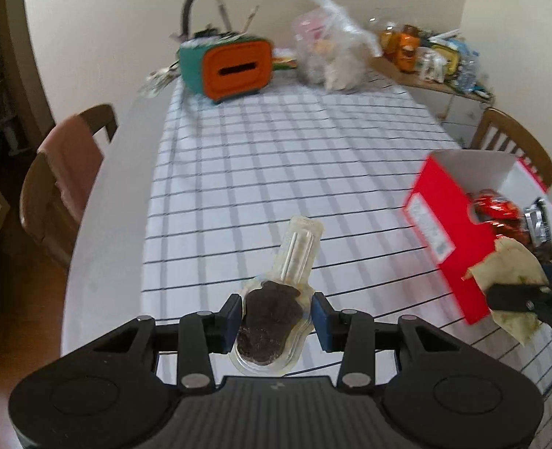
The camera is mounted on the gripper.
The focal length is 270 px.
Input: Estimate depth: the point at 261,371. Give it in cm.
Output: 13.0
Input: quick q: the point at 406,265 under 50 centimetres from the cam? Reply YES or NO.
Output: YES
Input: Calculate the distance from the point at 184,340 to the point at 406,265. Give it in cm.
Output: 32.3
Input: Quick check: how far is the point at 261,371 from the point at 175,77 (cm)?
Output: 85.1
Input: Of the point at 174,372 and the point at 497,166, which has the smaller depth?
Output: point at 174,372
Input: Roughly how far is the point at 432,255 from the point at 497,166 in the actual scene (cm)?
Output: 24.4
